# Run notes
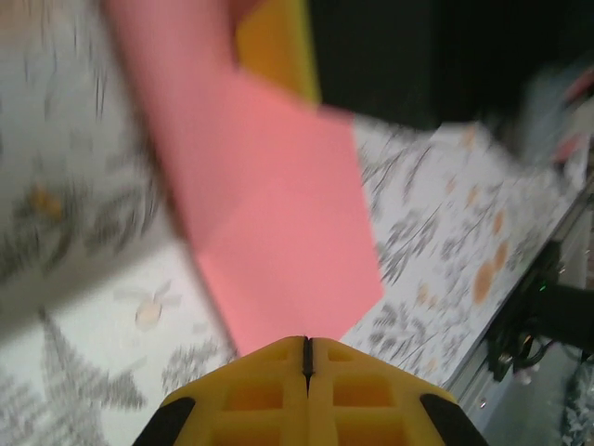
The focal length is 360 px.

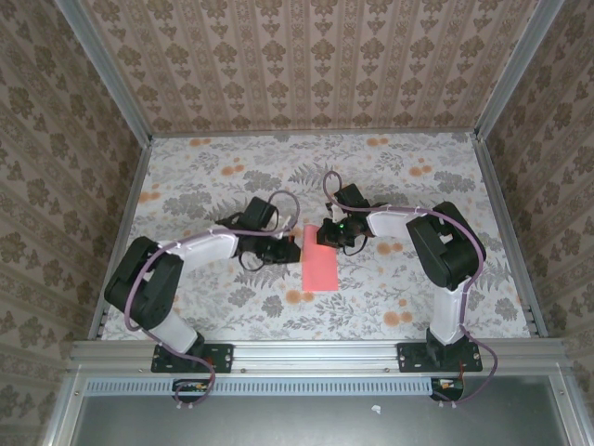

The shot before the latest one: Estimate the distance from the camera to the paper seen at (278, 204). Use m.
0.151 m

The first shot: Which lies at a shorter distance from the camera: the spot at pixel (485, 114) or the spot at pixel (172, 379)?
the spot at pixel (485, 114)

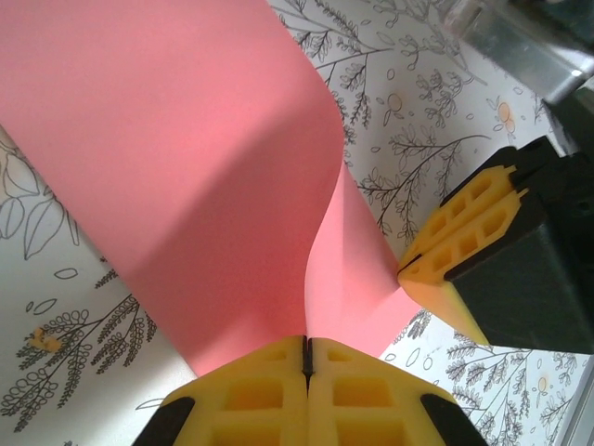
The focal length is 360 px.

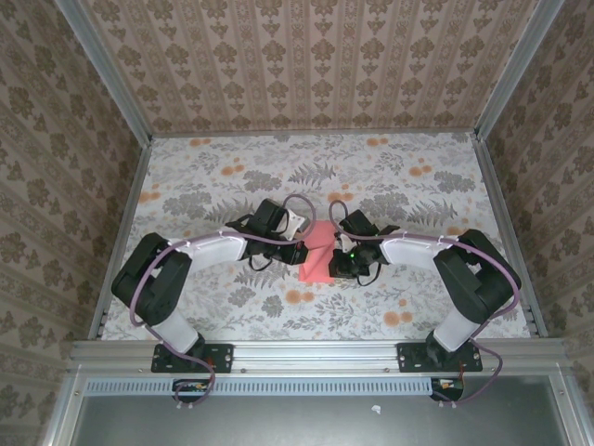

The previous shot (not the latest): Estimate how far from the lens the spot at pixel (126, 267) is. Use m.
0.112 m

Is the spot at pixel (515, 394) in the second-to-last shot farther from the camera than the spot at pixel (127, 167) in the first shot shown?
yep

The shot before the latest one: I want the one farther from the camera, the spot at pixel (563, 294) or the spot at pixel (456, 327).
the spot at pixel (456, 327)

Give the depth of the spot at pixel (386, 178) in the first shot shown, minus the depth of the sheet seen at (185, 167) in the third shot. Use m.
0.076 m

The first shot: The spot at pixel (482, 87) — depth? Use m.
0.101 m

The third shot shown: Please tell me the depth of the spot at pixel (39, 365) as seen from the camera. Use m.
0.100 m

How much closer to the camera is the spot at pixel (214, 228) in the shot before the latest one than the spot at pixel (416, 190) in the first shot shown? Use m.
0.095 m

